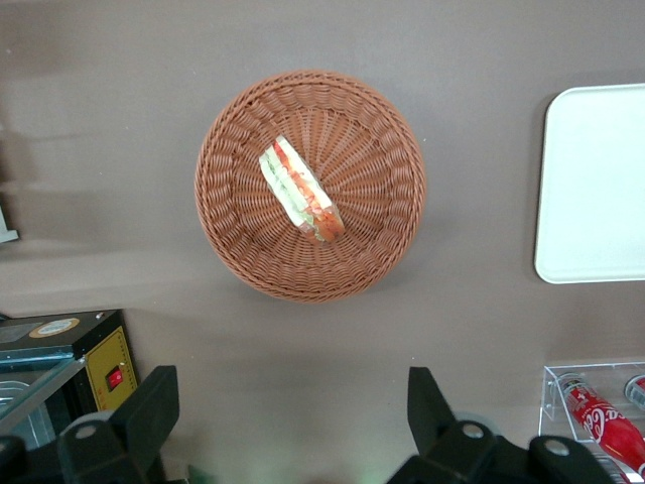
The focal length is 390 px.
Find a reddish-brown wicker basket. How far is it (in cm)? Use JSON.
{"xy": [374, 206], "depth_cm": 54.3}
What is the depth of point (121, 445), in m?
0.107
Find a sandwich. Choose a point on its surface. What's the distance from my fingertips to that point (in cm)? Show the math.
Where the fingertips would meet: pixel (296, 372), depth ≈ 16.3 cm
Sandwich: pixel (301, 190), depth ≈ 44.8 cm
Forward = object depth - fingertip depth = 44.8 - 16.3 = 28.5 cm
Right of the fingertips ≈ -1.5 cm
Down from the fingertips ≈ -11.8 cm
Total distance = √(forward² + right² + down²) = √(28.5² + (-1.5)² + (-11.8)²) = 30.9 cm
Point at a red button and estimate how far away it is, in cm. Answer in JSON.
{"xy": [114, 382], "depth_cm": 56.3}
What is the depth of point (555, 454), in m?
0.092
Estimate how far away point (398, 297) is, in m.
0.587
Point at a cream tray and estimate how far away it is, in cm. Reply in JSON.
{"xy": [594, 180], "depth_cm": 53.2}
